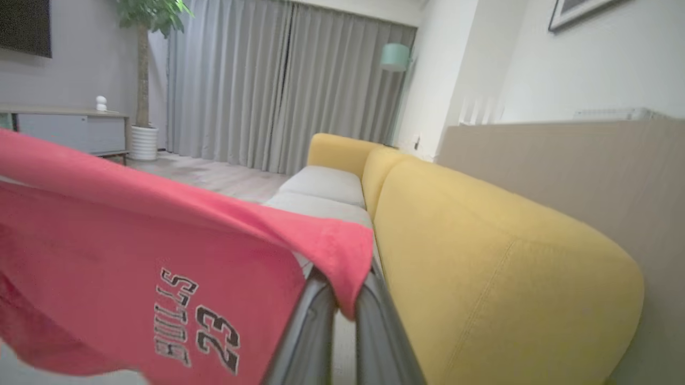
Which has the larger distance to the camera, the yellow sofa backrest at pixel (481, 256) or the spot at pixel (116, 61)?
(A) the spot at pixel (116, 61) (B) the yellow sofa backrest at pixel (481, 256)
A
